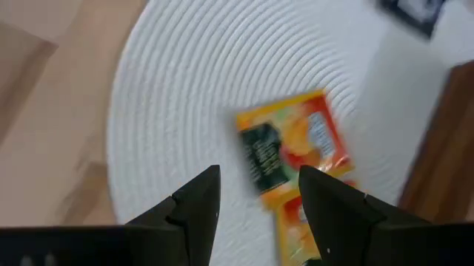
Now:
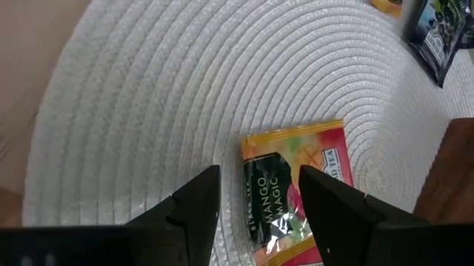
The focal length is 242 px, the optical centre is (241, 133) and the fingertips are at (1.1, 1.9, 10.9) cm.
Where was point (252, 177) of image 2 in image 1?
[249, 143]
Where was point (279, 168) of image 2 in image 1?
[271, 134]
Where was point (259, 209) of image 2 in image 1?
[257, 165]
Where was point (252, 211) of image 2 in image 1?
[252, 167]
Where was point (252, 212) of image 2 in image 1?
[252, 168]
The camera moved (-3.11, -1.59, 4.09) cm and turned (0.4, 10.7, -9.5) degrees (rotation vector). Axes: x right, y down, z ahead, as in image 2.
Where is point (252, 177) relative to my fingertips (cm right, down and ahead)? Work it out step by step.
Match in image 1: (249, 143)
Lens distortion: small
With the camera's turn undone = (249, 143) rotated by (-0.4, -10.7, 9.5) degrees = (202, 142)
Parallax in x = 202 - 252 = -50 px
Pixels from centre = 202 - 241 = -39 px
Depth = (focal length * move right - pixels from centre * move ahead) / parallax = (242 * (-3.11) - (-39) * 4.09) / (-50) = (-752.62 - (-159.51)) / (-50) = -593.11 / (-50) = 11.9 cm
Right of the camera = (x - centre x) * depth / focal length = (252 - 241) * 11.9 / 242 = 0.5 cm
Down from the camera = (y - centre y) * depth / focal length = (177 - 133) * 11.9 / 242 = 2.2 cm
From the fingertips = (right, down, depth) - fingertips = (0.5, 2.2, 11.9) - (1.1, 1.9, 10.9) = (-0.6, 0.3, 1.0) cm
Would closing now pinch that exact spot? maybe
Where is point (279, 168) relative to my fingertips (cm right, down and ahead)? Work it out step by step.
Match in image 1: (271, 134)
Lens distortion: small
With the camera's turn undone = (271, 134) rotated by (-0.4, -10.7, 9.5) degrees = (225, 137)
Parallax in x = 225 - 279 = -54 px
Pixels from centre = 225 - 241 = -16 px
Depth = (focal length * move right - pixels from centre * move ahead) / parallax = (242 * (-3.11) - (-16) * 4.09) / (-54) = (-752.62 - (-65.44)) / (-54) = -687.18 / (-54) = 12.7 cm
Right of the camera = (x - centre x) * depth / focal length = (279 - 241) * 12.7 / 242 = 2.0 cm
Down from the camera = (y - centre y) * depth / focal length = (168 - 133) * 12.7 / 242 = 1.8 cm
From the fingertips = (right, down, depth) - fingertips = (2.0, 1.8, 12.7) - (1.1, 1.9, 10.9) = (0.9, -0.1, 1.8) cm
Would closing now pinch that exact spot? no
